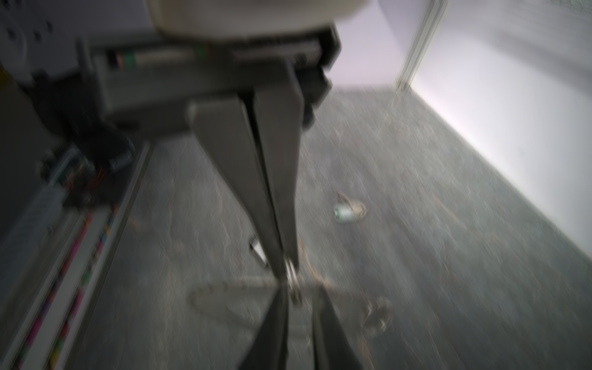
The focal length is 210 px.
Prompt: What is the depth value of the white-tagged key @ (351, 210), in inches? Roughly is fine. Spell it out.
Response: fourteen inches

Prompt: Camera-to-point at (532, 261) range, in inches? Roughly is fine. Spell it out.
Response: thirteen inches

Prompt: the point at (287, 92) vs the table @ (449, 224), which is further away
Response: the table @ (449, 224)

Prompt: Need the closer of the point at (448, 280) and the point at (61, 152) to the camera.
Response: the point at (448, 280)

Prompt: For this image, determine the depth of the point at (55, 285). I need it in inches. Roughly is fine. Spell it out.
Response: ten inches

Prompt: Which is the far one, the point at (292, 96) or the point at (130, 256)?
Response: the point at (130, 256)

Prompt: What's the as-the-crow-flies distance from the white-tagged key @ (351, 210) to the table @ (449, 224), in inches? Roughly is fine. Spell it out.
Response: seven inches

